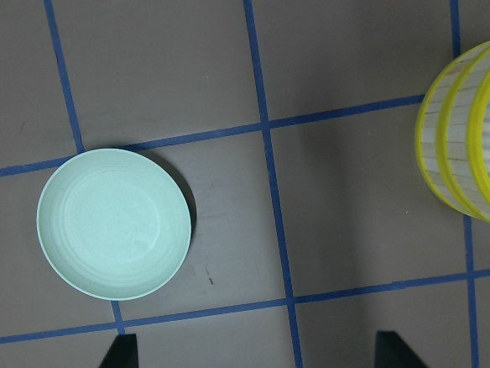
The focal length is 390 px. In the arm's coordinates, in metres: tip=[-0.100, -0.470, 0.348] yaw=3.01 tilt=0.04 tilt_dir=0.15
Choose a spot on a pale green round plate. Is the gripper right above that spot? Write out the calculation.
Pale green round plate: pixel (113, 222)
Spot straight below the gripper: (245, 212)
Offset right in the picture ≈ -0.178 m
Offset up in the picture ≈ -0.010 m
Picture right, in the arm's axes = (cos(yaw), sin(yaw)) = (cos(3.01), sin(3.01)) = (-0.991, 0.131)
Picture up, in the arm's axes = (-sin(yaw), cos(yaw)) = (-0.131, -0.991)
Move = offset right × picture right + offset up × picture up = -0.178 × (-0.991, 0.131) + (-0.010) × (-0.131, -0.991) = (0.178, -0.013) m
Target = tip + move = (-0.100, -0.470) + (0.178, -0.013) = (0.078, -0.483) m
Length of the move = √(0.178² + (-0.013)²) = 0.178 m
Lined up (within 0.02 m)? 0.178 ≥ 0.02, so no
